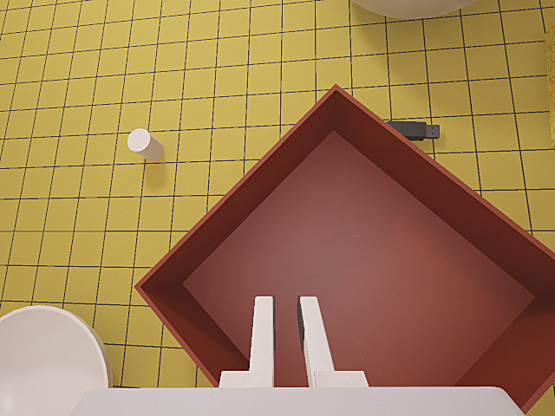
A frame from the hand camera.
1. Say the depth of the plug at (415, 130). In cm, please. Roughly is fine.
28
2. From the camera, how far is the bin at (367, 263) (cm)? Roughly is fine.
27
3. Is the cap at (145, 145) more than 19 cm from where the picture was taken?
Yep
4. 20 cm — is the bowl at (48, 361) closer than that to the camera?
Nope
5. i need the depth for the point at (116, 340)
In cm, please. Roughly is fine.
29
